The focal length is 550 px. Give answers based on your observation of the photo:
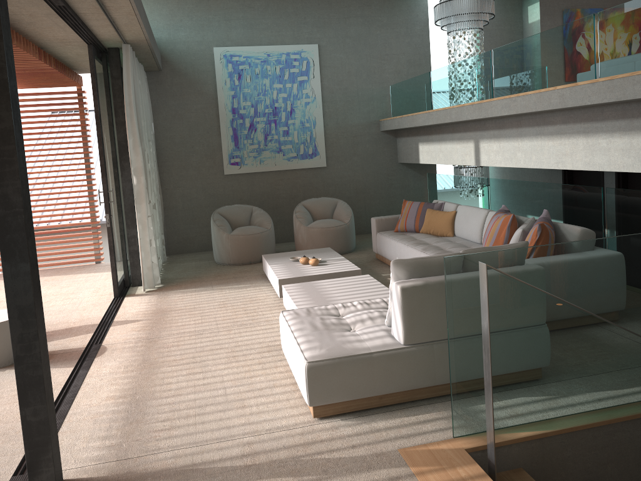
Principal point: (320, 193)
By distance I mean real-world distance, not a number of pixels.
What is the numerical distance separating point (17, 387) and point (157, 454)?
2.71ft

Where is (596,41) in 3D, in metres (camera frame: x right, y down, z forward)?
(4.91, -2.70, 9.82)

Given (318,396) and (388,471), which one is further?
(318,396)

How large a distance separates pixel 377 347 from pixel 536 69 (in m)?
3.57

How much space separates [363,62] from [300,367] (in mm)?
7073

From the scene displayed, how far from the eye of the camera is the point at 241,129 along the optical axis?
29.7ft

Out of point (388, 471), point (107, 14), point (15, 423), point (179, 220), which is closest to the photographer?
point (388, 471)

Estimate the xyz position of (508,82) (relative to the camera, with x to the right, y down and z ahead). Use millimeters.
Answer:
(2038, -1209, 5993)

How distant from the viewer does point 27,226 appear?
8.54 feet

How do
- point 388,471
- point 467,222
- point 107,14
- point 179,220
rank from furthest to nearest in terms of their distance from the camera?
point 179,220, point 467,222, point 107,14, point 388,471

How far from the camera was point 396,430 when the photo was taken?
3.06 metres

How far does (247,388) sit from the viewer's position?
147 inches

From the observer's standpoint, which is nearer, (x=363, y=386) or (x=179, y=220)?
(x=363, y=386)

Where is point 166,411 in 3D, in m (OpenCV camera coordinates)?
(-0.97, 1.37, 3.48)

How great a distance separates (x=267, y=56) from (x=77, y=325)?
5262 mm

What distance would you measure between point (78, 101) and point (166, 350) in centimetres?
547

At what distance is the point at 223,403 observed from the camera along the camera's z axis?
3.55 m

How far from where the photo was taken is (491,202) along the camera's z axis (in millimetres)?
7724

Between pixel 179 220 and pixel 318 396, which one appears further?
pixel 179 220

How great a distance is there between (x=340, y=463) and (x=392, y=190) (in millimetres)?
7208

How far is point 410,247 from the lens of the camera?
621 cm

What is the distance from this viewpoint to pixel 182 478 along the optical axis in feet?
9.02

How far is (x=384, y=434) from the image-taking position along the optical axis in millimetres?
3034
